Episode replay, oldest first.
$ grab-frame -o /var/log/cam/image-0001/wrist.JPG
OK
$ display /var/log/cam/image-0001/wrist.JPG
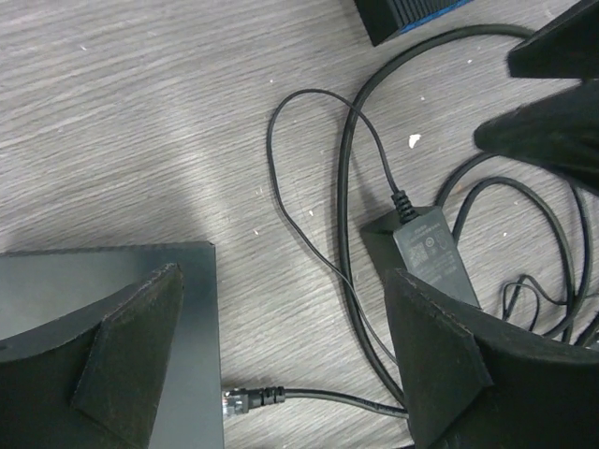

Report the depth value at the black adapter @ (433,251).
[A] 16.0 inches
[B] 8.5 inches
[B] 8.5 inches
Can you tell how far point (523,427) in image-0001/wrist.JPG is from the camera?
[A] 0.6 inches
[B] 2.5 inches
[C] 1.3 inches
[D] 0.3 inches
[B] 2.5 inches
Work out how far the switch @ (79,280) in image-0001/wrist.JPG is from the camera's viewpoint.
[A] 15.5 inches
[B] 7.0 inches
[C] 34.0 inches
[B] 7.0 inches
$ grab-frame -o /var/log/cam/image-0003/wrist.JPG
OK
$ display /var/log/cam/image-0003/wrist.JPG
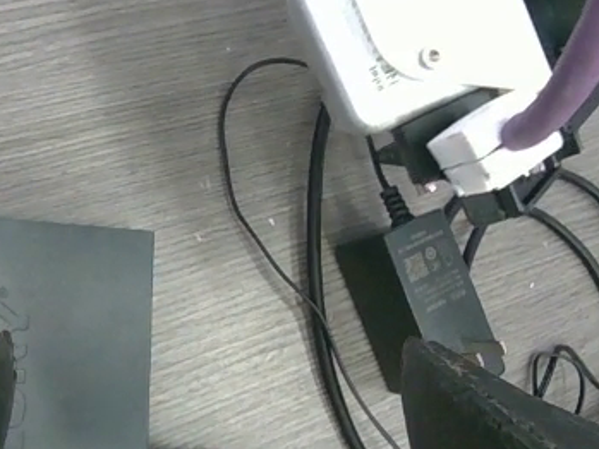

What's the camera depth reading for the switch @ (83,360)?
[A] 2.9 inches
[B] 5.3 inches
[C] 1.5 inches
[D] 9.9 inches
[D] 9.9 inches
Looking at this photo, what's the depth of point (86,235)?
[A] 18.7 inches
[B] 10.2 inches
[B] 10.2 inches
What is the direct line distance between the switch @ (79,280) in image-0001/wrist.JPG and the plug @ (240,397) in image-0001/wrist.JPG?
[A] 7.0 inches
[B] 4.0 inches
[B] 4.0 inches
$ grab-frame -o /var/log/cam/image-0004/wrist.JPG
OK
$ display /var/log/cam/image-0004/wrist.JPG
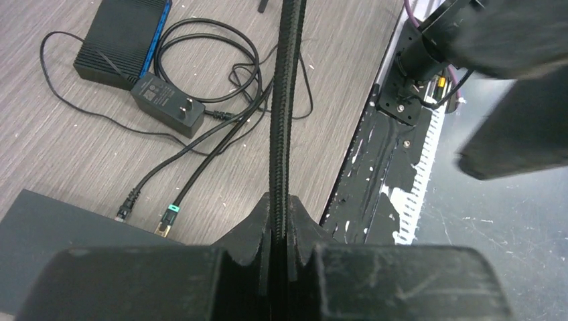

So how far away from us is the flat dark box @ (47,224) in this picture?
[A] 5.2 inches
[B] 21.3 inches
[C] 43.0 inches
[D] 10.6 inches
[D] 10.6 inches
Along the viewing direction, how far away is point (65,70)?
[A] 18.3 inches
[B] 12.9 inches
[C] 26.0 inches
[B] 12.9 inches
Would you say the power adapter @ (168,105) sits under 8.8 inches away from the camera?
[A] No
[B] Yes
[A] No
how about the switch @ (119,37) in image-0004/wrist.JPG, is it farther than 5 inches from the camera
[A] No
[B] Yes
[B] Yes
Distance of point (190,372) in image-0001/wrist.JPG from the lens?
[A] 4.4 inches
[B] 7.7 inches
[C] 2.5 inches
[B] 7.7 inches
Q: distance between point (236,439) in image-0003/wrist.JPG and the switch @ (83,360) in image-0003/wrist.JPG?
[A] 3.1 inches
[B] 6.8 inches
[A] 3.1 inches
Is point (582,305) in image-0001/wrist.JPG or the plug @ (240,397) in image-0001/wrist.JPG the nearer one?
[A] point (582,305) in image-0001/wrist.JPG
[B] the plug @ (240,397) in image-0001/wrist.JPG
[B] the plug @ (240,397) in image-0001/wrist.JPG
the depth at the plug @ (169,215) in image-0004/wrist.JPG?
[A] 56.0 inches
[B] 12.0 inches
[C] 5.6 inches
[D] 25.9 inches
[B] 12.0 inches
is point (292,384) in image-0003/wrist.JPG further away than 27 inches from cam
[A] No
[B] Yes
[A] No
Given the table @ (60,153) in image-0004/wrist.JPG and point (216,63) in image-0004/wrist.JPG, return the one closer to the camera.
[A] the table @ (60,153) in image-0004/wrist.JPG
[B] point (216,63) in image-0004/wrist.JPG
[A] the table @ (60,153) in image-0004/wrist.JPG
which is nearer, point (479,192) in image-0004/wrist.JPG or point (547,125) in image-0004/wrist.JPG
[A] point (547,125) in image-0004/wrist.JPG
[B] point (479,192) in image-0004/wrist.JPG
[A] point (547,125) in image-0004/wrist.JPG
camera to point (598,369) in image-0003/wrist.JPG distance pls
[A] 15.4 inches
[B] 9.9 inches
[A] 15.4 inches
